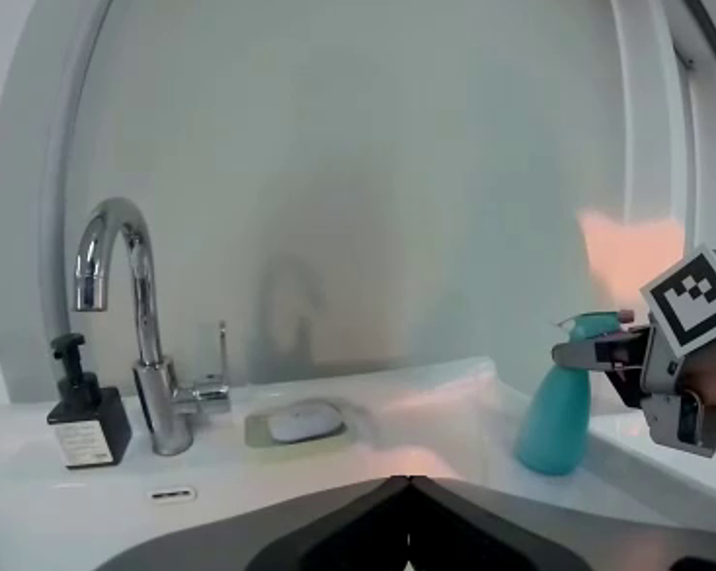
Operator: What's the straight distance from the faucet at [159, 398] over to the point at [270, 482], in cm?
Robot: 14.8 cm
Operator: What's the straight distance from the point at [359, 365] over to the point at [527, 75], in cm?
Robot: 86.6 cm
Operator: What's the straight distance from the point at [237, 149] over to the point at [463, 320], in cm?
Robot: 56.4 cm
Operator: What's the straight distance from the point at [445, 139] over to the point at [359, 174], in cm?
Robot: 21.3 cm
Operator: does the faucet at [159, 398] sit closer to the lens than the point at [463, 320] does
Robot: yes
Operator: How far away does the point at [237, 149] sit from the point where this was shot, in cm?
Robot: 47.6 cm
